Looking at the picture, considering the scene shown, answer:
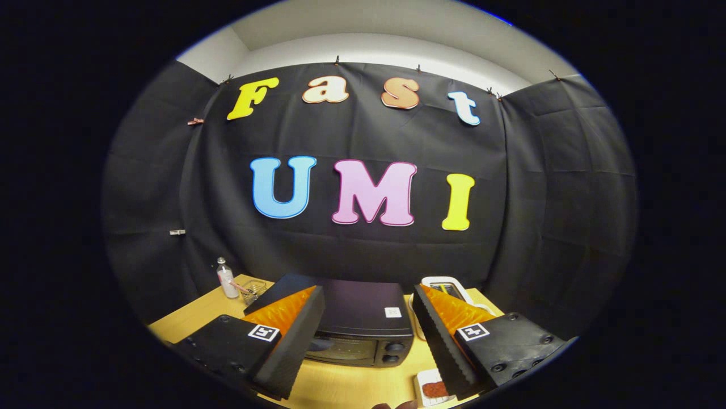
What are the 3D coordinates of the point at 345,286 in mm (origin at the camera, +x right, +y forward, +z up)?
(-55, 417, -208)

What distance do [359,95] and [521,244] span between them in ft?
4.013

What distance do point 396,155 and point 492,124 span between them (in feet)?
2.221

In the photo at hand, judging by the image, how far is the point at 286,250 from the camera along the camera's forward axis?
2.572 ft

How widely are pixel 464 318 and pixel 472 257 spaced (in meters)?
0.934

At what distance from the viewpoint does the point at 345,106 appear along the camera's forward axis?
75.2cm

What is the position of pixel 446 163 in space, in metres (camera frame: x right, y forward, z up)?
(0.369, 0.801, 0.261)

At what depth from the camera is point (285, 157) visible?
75.3 centimetres

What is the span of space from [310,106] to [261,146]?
12.85 inches

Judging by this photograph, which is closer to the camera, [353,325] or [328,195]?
[353,325]

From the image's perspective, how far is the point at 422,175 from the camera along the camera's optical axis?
2.622ft

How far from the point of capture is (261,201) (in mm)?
759

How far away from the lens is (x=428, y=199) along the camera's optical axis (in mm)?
809

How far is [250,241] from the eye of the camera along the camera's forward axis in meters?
0.752

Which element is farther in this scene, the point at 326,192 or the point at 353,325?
the point at 326,192

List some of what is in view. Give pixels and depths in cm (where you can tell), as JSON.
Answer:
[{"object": "light wooden desk", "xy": [187, 324]}, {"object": "black toaster oven", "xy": [363, 324], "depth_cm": 27.3}, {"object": "small white tray", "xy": [422, 379]}, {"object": "small clear container", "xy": [253, 288]}, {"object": "small clear bottle", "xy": [227, 278]}]

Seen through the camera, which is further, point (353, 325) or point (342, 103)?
point (342, 103)

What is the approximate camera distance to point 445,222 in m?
0.822
